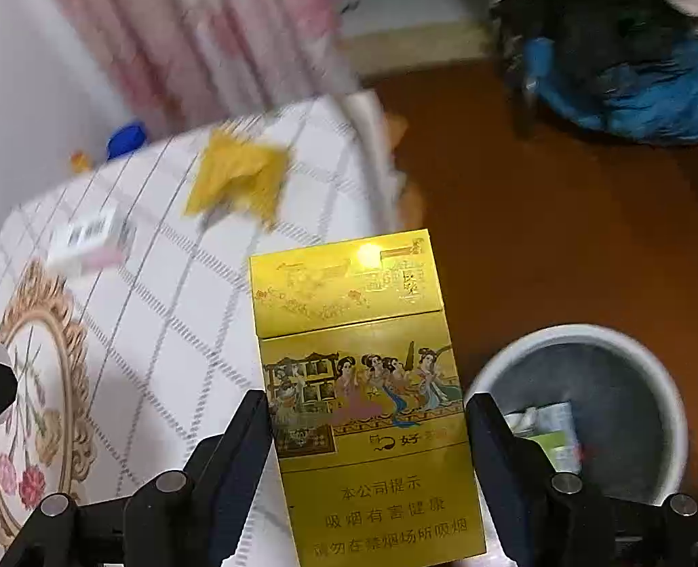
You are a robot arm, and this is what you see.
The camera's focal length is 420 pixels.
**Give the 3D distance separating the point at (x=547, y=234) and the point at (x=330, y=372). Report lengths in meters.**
0.772 meters.

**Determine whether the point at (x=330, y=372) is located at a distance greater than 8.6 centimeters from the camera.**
Yes.

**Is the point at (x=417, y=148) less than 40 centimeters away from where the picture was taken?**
No.

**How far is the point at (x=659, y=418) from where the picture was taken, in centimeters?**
34.1 centimeters.

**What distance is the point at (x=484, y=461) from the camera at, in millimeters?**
94 millimeters.

